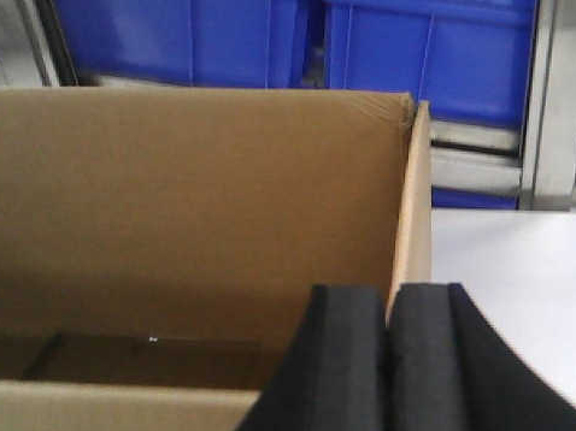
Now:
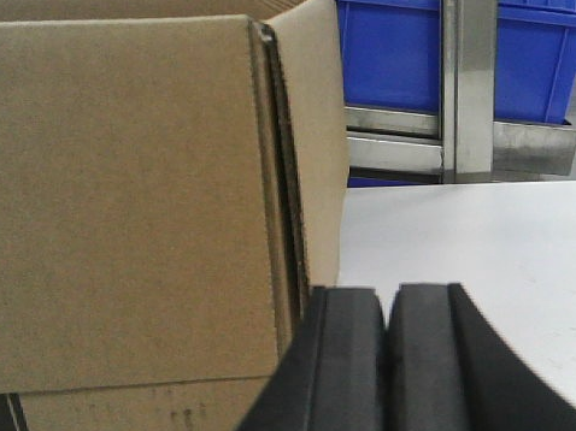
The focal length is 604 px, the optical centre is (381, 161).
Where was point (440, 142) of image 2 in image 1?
[519, 164]
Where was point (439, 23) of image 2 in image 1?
[530, 40]
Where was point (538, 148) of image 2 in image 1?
out of view
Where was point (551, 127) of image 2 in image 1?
out of view
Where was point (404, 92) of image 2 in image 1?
[485, 105]
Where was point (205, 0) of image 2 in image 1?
[294, 99]
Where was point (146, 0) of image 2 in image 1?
[236, 97]
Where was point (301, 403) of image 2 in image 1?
on the gripper
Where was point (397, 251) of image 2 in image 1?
hidden
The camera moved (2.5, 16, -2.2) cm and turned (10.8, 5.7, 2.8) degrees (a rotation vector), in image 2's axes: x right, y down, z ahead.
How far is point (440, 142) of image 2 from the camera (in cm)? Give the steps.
In image 1: (519, 164)
Lens distortion: small
With the camera's turn undone = (519, 164) rotated by (-10.8, -5.7, -2.8) degrees = (461, 273)
Shift in y = 273 - 142 = 131 px
Pixels from centre = 273 - 161 = 112 px
Depth = (focal length · move down - pixels from centre · move ahead) / shift = (604 · 16 - 112 · (-2.2)) / 131 = (9664 - (-246.4)) / 131 = 9910.4 / 131 = 75.7 cm
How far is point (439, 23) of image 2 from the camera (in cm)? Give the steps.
In image 1: (530, 40)
Lens distortion: small
With the camera's turn undone = (530, 40) rotated by (-10.8, -5.7, -2.8) degrees = (462, 151)
Shift in y = 151 - 23 = 128 px
Pixels from centre = 151 - 161 = -10 px
Depth = (focal length · move down - pixels from centre · move ahead) / shift = (604 · 16 - (-10) · (-2.2)) / 128 = (9664 - 22) / 128 = 9642 / 128 = 75.3 cm
